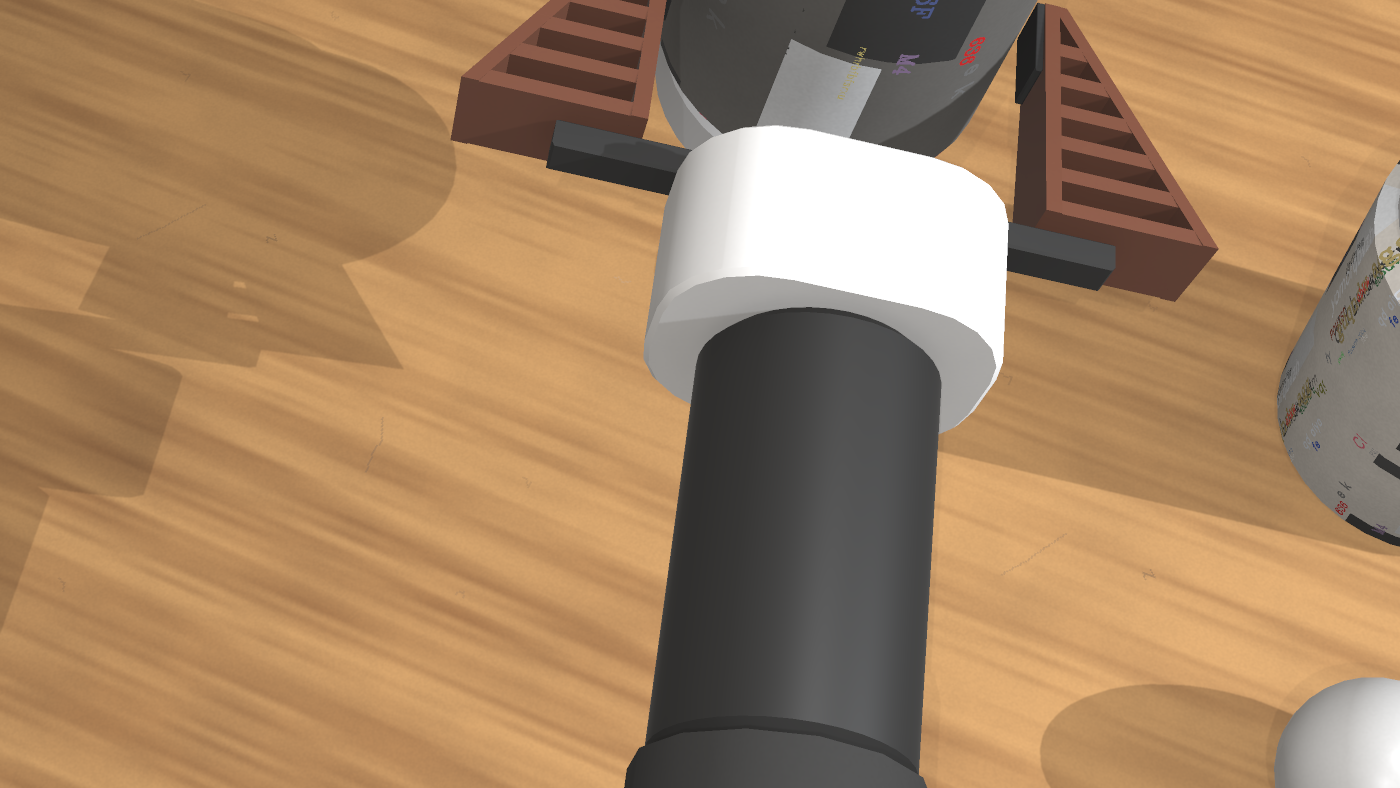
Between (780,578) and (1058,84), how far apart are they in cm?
13.4

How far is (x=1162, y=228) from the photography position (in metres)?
0.364

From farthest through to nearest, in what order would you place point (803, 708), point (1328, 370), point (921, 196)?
point (1328, 370), point (921, 196), point (803, 708)

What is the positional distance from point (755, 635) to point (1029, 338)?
22.4 cm

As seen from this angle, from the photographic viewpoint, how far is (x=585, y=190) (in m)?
0.520

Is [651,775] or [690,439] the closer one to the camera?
[651,775]

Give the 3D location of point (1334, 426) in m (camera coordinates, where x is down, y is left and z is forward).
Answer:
(0.008, -0.149, 0.448)

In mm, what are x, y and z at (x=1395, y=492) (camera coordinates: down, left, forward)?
(23, -162, 445)

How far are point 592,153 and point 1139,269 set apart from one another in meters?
0.110

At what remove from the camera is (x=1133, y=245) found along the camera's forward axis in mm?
366

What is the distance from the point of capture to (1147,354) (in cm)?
49.6

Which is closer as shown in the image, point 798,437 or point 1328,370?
point 798,437

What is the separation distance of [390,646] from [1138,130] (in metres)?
0.211

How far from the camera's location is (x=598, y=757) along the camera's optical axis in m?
0.443

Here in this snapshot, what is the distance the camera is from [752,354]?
0.323 m

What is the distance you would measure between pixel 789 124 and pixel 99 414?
0.677 feet

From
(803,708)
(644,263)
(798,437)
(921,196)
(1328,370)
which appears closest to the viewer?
(803,708)

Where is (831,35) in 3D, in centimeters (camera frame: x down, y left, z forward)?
(-6.8, -2.5, 36.3)

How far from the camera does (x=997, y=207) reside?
34.5cm

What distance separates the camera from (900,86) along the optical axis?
374mm

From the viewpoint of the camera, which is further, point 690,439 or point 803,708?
point 690,439

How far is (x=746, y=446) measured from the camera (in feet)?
1.028

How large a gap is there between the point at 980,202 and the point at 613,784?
174mm
